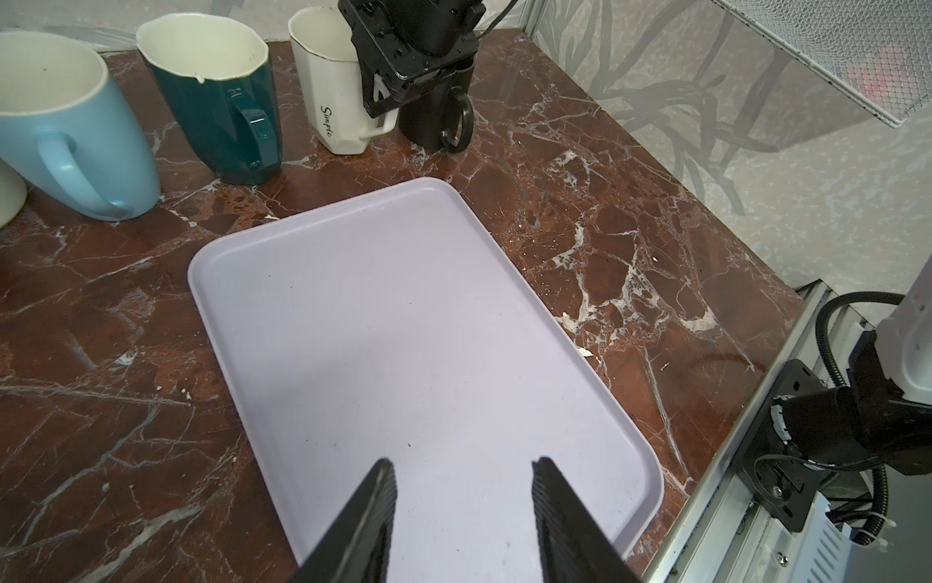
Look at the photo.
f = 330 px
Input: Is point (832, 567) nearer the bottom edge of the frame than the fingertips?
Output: yes
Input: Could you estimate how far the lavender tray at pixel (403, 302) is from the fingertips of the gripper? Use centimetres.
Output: 23.1
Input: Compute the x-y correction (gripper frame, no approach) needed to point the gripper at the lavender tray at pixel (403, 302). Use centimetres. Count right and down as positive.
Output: -5.5, 6.4
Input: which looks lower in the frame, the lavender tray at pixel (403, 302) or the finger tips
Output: the finger tips
